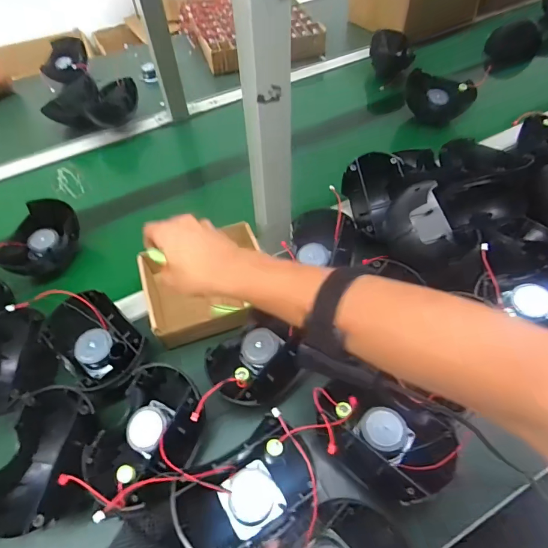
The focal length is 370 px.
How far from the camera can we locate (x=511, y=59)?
994 millimetres

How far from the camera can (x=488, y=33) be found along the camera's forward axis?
0.956 m

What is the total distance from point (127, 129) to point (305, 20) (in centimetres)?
55.6

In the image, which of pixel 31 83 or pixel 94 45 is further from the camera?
pixel 94 45

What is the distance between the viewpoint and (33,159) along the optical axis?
2.456 feet

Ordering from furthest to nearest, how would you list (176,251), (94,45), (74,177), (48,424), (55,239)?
(94,45), (74,177), (55,239), (48,424), (176,251)

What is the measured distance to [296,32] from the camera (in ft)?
3.112

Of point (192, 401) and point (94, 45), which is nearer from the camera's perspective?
point (192, 401)

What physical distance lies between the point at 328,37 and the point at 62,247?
1.018 m

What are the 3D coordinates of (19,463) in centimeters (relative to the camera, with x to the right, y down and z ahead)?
(-26.6, 19.8, 37.7)

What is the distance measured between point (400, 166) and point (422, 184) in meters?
0.090

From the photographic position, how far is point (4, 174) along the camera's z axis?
0.727 m

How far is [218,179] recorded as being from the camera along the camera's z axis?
0.943m

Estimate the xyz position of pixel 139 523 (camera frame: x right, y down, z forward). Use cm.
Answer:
(-12.4, 22.9, 33.5)

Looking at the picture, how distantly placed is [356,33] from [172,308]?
1.022 meters

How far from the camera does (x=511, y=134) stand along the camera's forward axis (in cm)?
69.5

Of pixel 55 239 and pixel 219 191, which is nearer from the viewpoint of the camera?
pixel 55 239

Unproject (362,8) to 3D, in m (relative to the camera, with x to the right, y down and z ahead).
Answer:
(0.238, -0.716, 1.005)

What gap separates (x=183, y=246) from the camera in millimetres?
368

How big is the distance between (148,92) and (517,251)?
2.981ft

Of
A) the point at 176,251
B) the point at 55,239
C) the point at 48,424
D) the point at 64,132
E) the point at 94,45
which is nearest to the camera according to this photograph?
the point at 176,251

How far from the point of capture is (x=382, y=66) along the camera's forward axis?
0.851 metres

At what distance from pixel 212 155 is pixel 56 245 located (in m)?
0.469
